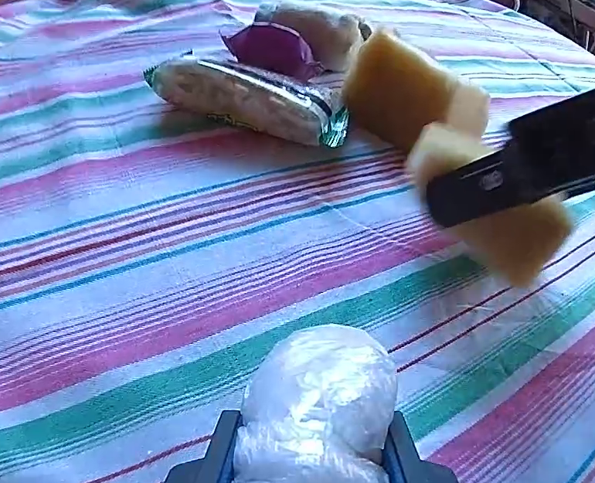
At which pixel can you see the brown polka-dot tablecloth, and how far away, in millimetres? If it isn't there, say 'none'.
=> none
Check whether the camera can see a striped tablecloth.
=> Yes.
